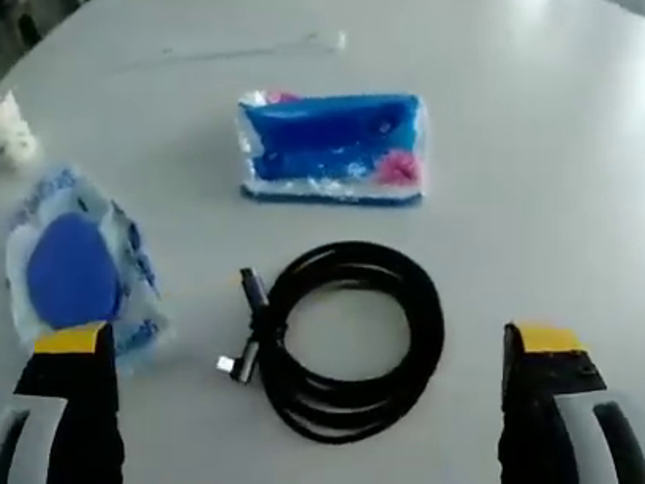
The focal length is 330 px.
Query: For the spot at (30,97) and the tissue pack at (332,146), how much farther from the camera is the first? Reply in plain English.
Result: 11cm farther.
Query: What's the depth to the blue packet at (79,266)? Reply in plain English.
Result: I'd estimate 19cm.
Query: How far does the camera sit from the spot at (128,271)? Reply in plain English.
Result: Around 20cm.
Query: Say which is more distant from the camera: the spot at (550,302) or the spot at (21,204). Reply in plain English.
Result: The spot at (21,204) is further away.
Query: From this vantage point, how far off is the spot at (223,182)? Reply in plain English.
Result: Somewhere near 24cm.
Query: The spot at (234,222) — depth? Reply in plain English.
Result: Somewhere near 22cm.
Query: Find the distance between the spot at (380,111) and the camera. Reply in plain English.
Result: I'd say 22cm.
